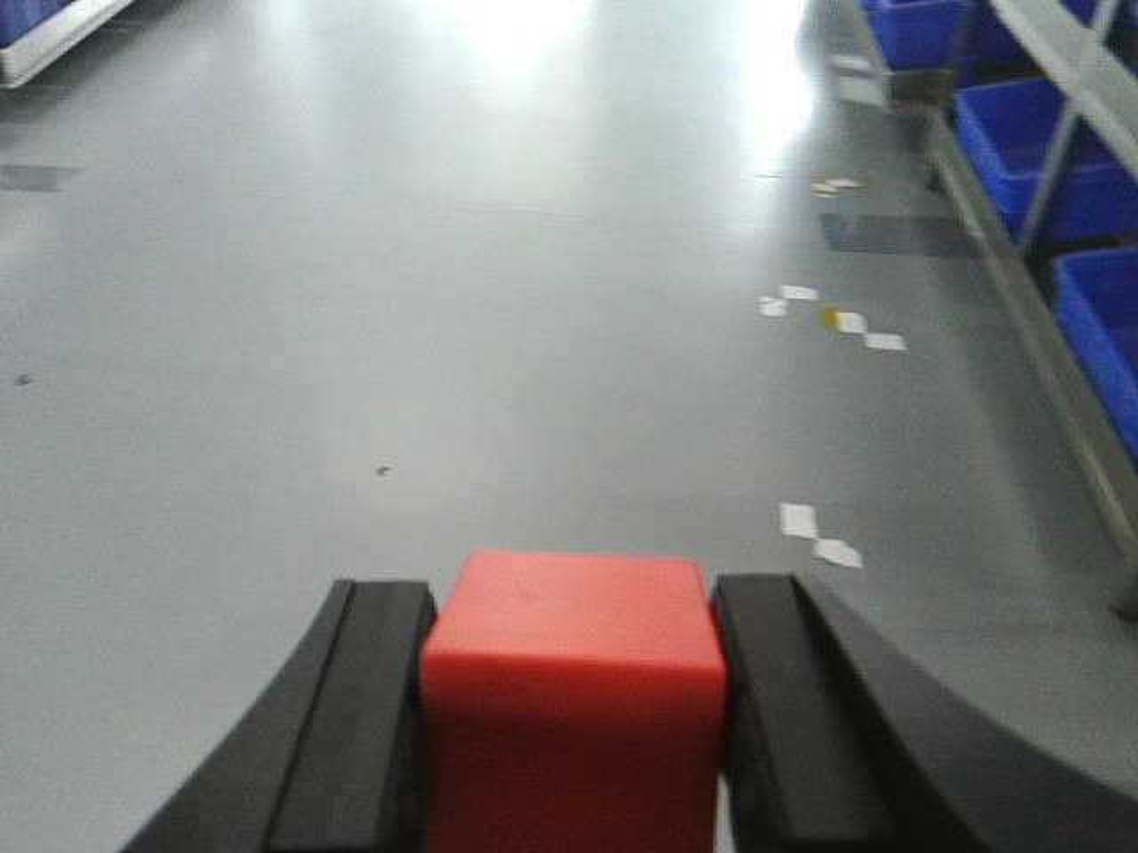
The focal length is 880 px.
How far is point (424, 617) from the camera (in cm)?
11.4
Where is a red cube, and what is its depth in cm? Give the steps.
Pixel: (573, 683)
Opposite edges: (424, 701), (724, 701)
Apparent span = 724 - 424 = 300 px
Physical span: about 3.6 cm
Depth = focal length * physical span / apparent span = 880 * 3.6 / 300 = 10.6 cm
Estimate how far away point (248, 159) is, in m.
2.38
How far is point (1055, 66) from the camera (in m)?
1.57
